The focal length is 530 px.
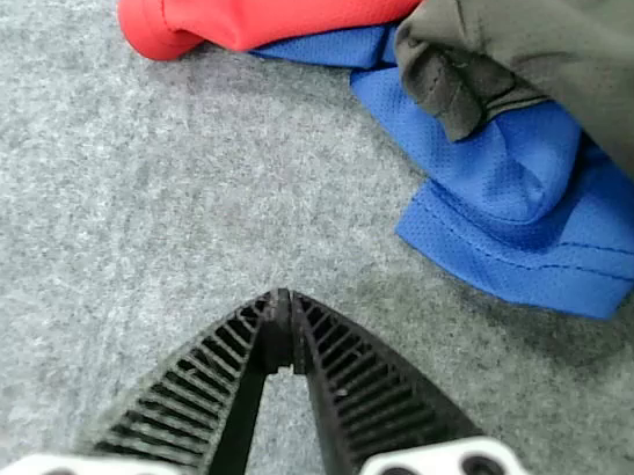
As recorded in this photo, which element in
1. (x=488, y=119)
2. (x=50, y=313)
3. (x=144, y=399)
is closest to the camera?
(x=144, y=399)

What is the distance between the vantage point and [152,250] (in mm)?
153

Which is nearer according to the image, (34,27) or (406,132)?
(406,132)

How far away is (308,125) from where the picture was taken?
153 millimetres

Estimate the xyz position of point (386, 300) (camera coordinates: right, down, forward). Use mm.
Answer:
(18, 17, 141)

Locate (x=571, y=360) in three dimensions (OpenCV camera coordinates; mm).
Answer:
(63, 30, 133)

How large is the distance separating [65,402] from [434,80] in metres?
0.129

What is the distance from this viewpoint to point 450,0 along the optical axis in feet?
0.346

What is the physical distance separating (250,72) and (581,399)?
0.127 m

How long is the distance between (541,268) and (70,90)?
0.149m

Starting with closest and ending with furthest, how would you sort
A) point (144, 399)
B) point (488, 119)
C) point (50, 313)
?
point (144, 399) < point (488, 119) < point (50, 313)

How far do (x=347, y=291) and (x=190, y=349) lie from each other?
52 mm

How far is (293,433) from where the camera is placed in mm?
137

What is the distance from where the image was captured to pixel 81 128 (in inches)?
6.48

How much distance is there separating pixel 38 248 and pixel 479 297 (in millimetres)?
128

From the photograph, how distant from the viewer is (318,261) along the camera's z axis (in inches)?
5.73

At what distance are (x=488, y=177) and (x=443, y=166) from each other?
0.038 feet

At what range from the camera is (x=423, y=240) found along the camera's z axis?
0.136 meters

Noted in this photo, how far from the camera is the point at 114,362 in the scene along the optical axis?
0.148 metres

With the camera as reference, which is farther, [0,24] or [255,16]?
[0,24]

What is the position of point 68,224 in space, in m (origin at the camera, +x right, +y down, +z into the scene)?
(-0.075, -0.004, 0.159)

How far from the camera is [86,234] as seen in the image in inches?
6.19

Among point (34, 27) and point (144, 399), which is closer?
point (144, 399)
